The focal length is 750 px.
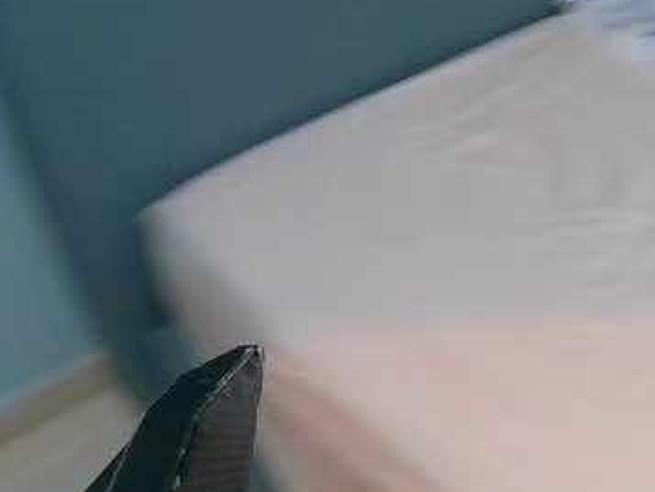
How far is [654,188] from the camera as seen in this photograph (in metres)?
0.76

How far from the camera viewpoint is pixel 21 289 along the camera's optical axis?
90.5cm

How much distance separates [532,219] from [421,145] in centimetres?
15.7

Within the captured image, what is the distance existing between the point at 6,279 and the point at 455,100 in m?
0.55

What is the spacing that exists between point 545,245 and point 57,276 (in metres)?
0.57

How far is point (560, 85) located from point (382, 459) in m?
0.57

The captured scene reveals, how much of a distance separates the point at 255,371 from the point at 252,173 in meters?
0.72

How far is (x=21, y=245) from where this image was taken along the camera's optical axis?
0.88 metres

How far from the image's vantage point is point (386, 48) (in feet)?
2.94

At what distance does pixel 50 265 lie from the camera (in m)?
0.91

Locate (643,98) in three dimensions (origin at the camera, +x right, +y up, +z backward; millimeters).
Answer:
(383, 180, -872)

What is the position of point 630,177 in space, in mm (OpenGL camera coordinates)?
(326, 75, -773)

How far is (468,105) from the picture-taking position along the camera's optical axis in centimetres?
87.5

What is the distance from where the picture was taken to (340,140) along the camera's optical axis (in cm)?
84.3

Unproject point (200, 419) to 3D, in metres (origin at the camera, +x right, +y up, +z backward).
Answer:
(-0.014, -0.020, -0.087)

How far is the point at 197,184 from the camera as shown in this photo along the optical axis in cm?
81.9

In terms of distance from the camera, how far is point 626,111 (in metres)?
0.85

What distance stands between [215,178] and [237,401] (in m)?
0.74
